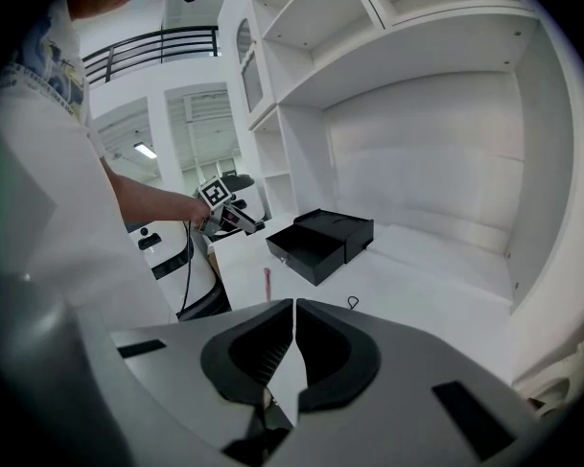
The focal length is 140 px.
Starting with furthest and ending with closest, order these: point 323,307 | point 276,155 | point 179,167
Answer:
point 179,167 > point 276,155 > point 323,307

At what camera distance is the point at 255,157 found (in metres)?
1.243

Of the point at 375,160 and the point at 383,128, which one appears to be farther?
the point at 375,160

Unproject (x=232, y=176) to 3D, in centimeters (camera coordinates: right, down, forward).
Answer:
(-46.0, -43.5, 104.3)

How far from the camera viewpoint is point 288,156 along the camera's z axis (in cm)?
49.7

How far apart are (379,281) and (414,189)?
0.338 m

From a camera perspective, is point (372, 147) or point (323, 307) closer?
point (323, 307)

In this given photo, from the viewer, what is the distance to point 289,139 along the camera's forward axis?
478 millimetres

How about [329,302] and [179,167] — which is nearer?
[329,302]

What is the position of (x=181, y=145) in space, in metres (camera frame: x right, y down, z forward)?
(-2.782, -2.204, 2.840)

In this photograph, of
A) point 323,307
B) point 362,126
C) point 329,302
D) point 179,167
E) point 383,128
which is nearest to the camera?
point 323,307

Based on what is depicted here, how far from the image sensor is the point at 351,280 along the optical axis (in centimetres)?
31.4

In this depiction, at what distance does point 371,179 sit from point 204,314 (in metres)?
1.477

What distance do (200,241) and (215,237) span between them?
396 mm

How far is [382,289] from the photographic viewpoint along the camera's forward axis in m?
0.268

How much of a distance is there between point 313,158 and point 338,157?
0.420ft

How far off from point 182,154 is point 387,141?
4697 millimetres

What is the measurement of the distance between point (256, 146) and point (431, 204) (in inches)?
30.81

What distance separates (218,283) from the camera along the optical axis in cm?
123.1

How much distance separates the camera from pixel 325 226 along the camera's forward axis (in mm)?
449

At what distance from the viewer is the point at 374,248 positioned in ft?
1.241

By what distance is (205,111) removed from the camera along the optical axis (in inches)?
78.77

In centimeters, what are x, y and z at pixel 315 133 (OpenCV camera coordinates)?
(9.2, -40.9, 52.4)
